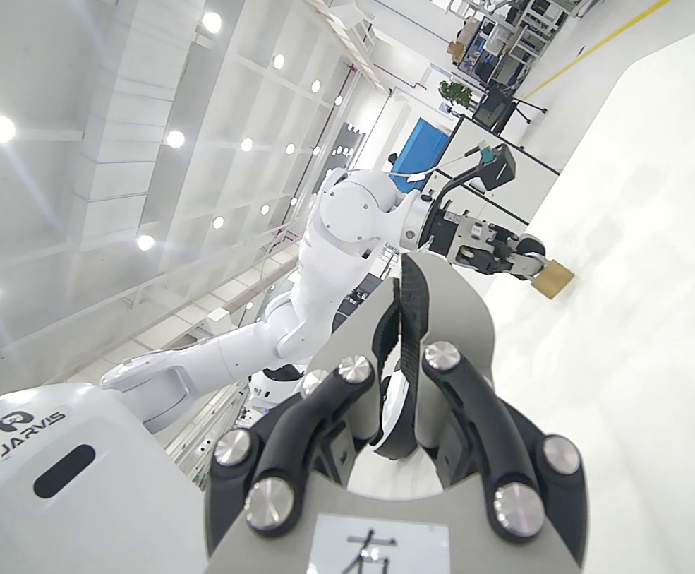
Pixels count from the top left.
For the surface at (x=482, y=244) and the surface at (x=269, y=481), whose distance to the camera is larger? The surface at (x=482, y=244).
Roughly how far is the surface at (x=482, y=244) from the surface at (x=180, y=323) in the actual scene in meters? Approx. 6.76 m.
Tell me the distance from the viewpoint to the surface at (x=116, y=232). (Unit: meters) Approx. 4.48 m.
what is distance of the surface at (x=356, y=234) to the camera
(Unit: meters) Approx. 0.44 m.
